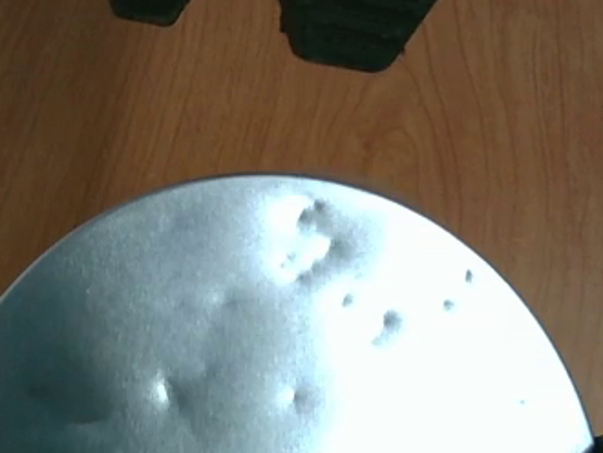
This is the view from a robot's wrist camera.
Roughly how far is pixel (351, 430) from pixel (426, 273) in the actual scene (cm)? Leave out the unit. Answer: 2.2
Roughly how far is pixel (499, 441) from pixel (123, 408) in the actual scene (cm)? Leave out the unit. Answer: 4.5
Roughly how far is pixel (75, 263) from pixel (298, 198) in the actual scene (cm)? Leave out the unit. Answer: 2.9
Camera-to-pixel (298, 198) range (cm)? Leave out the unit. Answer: 9.2
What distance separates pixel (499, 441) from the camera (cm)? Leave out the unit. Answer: 8.7
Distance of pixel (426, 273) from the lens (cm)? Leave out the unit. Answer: 9.2
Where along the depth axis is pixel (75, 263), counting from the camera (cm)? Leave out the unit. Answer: 8.7
